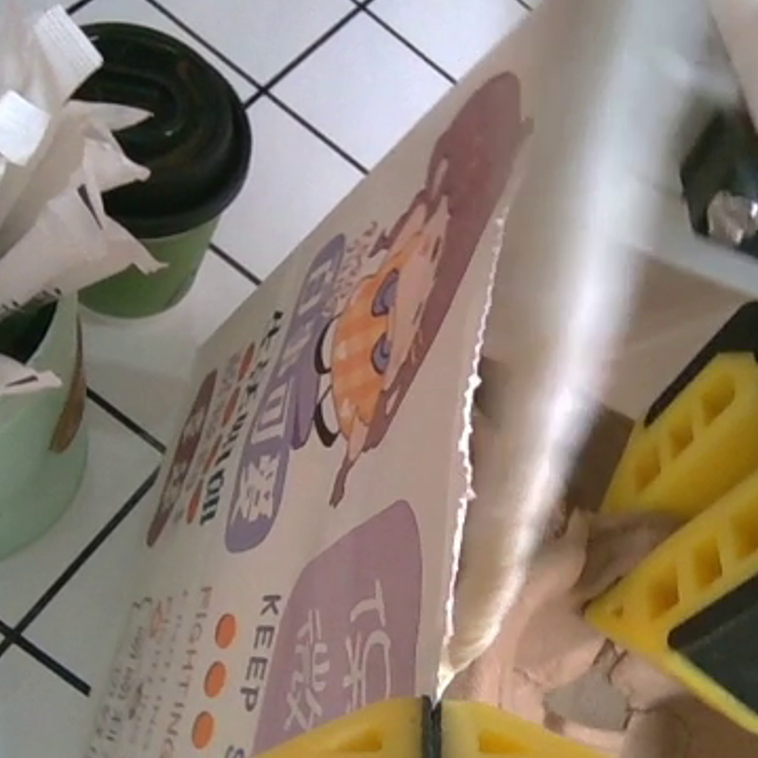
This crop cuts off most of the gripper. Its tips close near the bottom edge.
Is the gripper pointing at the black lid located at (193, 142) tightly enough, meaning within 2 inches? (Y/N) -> N
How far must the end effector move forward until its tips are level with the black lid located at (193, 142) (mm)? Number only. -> 250
